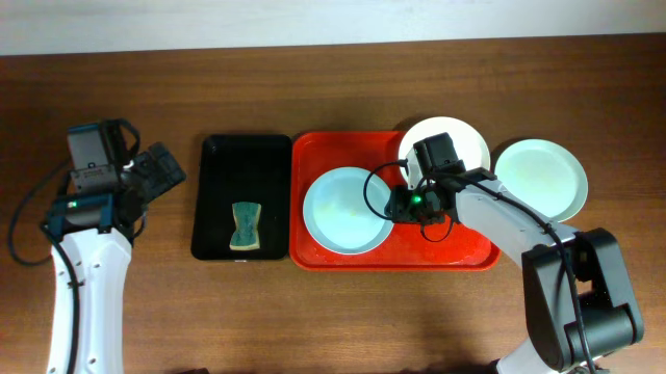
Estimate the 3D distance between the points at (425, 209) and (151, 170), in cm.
43.0
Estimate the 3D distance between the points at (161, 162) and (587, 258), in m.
0.568
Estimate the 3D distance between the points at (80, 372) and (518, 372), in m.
0.519
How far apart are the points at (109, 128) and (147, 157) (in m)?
0.113
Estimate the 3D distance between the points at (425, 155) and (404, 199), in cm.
10.8
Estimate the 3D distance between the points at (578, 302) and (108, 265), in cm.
47.3
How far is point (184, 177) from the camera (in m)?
0.710
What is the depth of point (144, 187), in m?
0.639
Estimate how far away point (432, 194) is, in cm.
69.3
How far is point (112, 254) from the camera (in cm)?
47.9
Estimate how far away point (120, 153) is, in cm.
57.5
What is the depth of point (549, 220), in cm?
53.0
